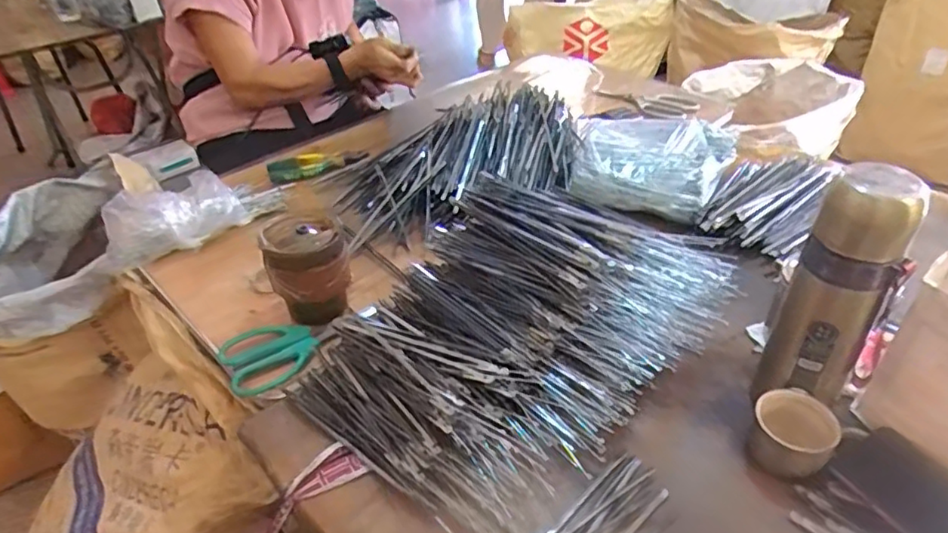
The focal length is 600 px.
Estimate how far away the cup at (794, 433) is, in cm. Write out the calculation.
Endpoints: (749, 433), (842, 433)
Real span: about 7.6 cm
Span in the image = 842 - 749 = 93 px
Distance = focal length * real span / span in the image = 600 * 7.6 / 93 = 49.0 cm
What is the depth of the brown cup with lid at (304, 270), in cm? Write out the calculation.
Endpoints: (304, 216), (304, 325)
Real span: about 11.7 cm
Span in the image = 325 - 216 = 109 px
Distance = focal length * real span / span in the image = 600 * 11.7 / 109 = 64.4 cm
